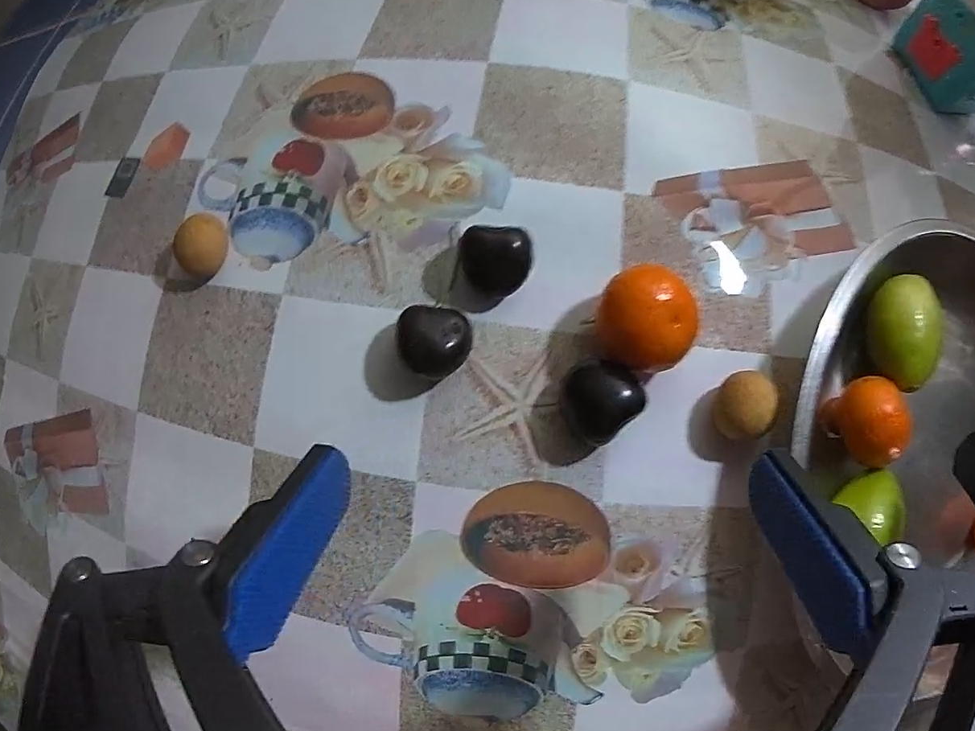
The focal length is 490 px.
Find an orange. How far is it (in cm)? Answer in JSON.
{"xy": [646, 318], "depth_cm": 15.6}
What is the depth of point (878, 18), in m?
0.274
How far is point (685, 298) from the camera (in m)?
0.161
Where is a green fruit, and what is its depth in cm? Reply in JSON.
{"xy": [905, 314], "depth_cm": 16.5}
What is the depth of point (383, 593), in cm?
15.1
